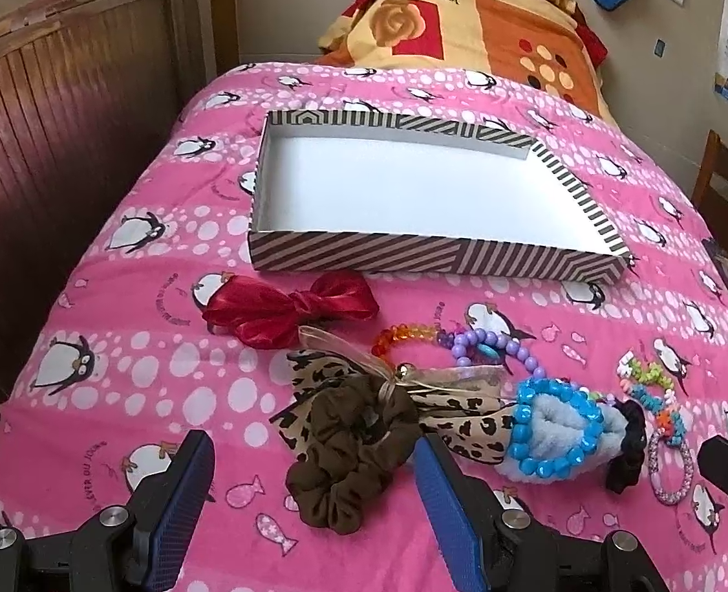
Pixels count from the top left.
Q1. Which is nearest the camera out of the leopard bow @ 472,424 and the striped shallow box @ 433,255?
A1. The leopard bow, I think.

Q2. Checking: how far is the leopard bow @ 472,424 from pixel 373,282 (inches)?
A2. Somewhere around 5.3 inches.

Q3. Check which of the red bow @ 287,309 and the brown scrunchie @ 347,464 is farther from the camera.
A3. the red bow

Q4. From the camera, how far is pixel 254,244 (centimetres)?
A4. Estimated at 25.8 centimetres.

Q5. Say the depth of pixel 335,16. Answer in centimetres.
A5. About 73.7 centimetres.

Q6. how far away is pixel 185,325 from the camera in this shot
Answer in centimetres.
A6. It's roughly 24.1 centimetres from the lens.

